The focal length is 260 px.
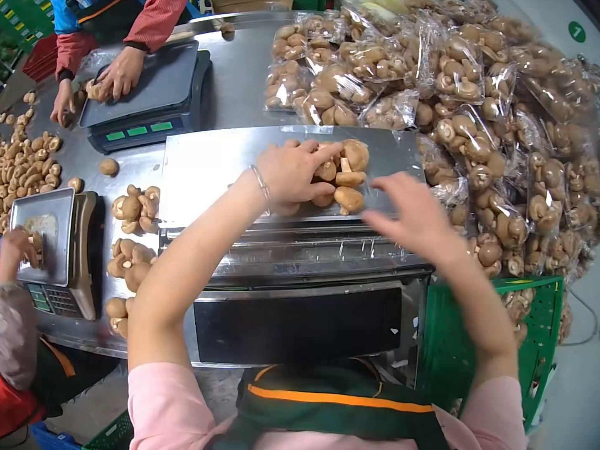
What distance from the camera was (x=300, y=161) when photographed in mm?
327

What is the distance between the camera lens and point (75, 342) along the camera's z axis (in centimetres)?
46.3

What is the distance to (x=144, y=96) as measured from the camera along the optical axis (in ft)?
1.638

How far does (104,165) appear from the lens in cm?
54.6

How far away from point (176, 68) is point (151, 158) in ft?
0.847

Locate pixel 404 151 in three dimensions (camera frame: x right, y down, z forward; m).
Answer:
(0.210, -0.146, 0.466)

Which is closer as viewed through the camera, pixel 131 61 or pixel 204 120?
pixel 131 61

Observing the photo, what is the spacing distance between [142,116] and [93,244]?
0.365 meters

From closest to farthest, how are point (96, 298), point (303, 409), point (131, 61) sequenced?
point (303, 409) < point (131, 61) < point (96, 298)

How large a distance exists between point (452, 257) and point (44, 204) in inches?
36.55

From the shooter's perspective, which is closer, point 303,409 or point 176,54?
point 303,409

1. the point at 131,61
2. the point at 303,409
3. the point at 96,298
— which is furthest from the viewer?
the point at 96,298

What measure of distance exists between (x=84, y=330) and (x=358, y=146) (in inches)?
32.64

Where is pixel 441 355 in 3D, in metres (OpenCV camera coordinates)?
(0.338, 0.295, 0.469)

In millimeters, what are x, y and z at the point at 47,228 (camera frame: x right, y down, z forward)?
(-675, 0, 434)

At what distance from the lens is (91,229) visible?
1.694 feet

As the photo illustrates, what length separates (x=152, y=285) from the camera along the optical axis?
0.225 m

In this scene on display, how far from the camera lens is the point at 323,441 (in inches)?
7.19

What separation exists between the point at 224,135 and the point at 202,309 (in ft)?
1.054

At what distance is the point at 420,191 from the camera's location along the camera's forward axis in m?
0.297

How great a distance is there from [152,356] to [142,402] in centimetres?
5.1

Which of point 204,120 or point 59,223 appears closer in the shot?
point 59,223

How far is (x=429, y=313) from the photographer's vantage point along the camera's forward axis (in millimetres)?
553
